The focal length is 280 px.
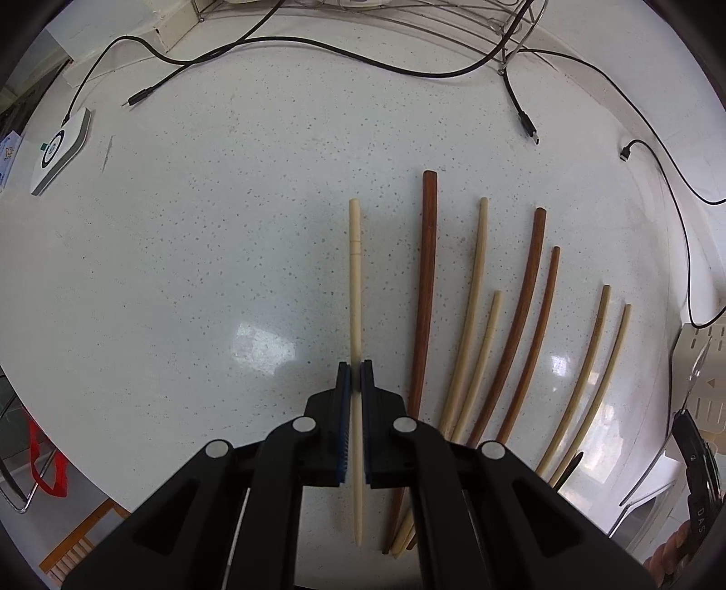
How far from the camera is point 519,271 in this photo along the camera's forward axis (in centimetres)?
15.1

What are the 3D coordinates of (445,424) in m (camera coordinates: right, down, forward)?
(0.049, 0.068, 0.143)

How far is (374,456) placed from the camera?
0.236ft

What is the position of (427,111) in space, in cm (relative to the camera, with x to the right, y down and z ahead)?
(4.6, -12.8, 14.9)

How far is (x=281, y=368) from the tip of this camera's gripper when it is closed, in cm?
4.1

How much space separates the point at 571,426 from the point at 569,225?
0.15m

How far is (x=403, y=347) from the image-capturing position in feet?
0.47

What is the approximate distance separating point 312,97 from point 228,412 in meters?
0.20

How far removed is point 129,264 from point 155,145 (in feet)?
0.28

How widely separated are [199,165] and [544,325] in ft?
0.78

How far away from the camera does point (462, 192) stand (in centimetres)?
14.9

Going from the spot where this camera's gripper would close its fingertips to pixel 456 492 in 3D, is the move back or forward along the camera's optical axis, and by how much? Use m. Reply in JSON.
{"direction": "back", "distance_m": 0.078}

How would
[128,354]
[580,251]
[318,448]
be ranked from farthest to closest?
1. [580,251]
2. [128,354]
3. [318,448]

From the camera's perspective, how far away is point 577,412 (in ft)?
0.51

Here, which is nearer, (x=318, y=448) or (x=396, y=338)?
(x=318, y=448)

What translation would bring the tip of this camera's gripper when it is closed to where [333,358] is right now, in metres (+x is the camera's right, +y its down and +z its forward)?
(-0.013, -0.007, 0.011)

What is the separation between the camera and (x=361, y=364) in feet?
0.40

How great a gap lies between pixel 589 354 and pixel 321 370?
0.19 metres

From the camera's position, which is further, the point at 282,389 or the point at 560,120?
the point at 560,120

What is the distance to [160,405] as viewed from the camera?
13.3 centimetres

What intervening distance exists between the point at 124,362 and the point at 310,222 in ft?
0.49

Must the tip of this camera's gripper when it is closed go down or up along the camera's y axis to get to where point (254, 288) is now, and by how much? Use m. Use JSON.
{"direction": "up", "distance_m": 0.043}

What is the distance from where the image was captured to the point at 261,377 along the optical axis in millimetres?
139

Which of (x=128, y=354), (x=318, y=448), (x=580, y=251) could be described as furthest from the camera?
(x=580, y=251)

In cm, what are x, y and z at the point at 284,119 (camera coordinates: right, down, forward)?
(-4.6, -11.5, 14.2)

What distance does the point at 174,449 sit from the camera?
0.13 m

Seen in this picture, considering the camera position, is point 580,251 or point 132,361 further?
point 580,251
